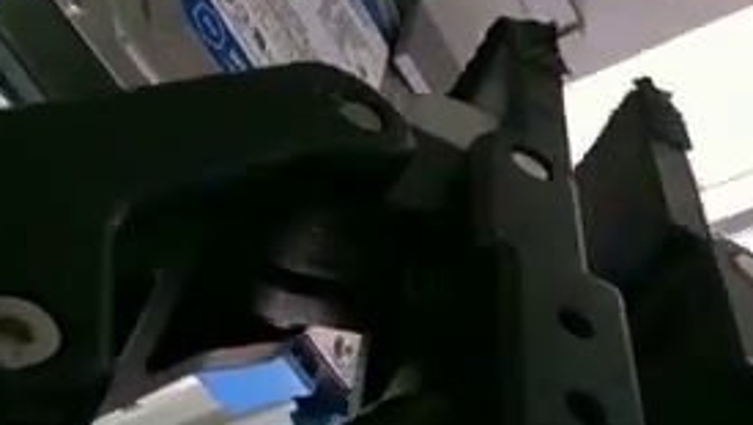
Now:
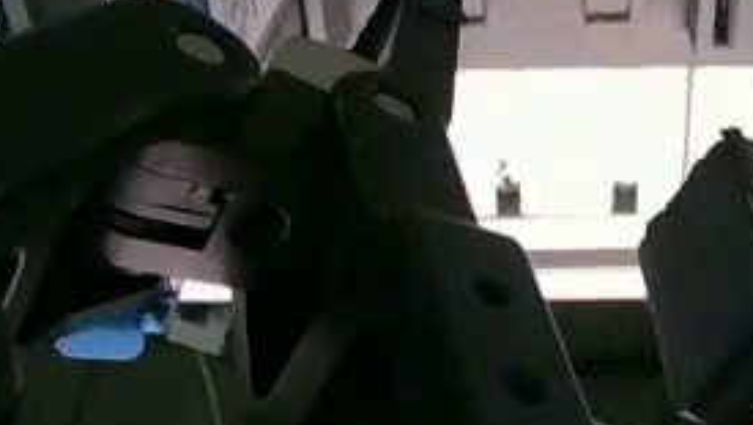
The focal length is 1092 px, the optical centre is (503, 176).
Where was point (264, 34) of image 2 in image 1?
hidden
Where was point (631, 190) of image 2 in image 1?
out of view
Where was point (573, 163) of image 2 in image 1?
[729, 120]
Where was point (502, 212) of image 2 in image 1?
hidden
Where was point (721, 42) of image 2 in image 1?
out of view
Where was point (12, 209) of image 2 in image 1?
on the gripper
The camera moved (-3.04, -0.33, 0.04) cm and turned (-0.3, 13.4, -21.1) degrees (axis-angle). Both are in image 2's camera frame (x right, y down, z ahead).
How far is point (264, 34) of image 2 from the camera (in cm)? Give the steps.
Same point in image 1: hidden, so can't triangulate
Estimated depth ≈ 25.7 cm
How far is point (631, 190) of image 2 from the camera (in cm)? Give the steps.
Same point in image 1: out of view, so can't triangulate
Estimated depth ≈ 37.3 cm
